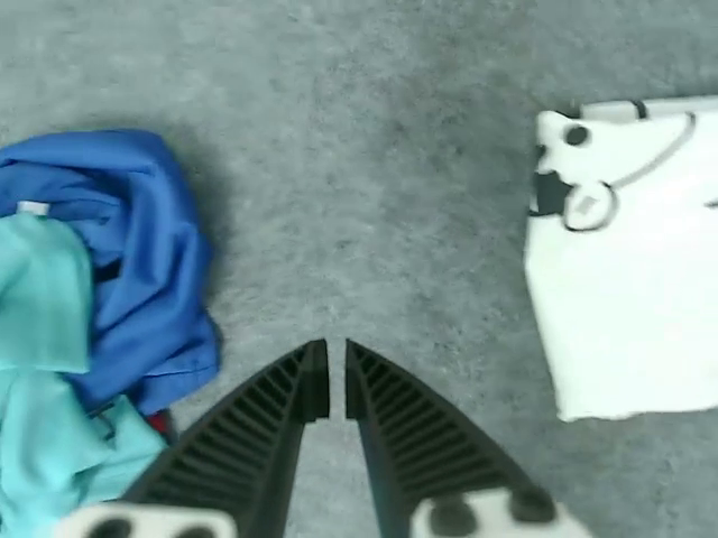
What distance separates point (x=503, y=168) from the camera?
260 millimetres
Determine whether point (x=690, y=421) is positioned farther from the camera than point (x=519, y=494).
Yep
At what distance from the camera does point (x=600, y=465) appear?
259 millimetres
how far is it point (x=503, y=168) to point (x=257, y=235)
133 millimetres
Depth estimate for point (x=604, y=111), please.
252 millimetres
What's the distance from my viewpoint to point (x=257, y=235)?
270 millimetres
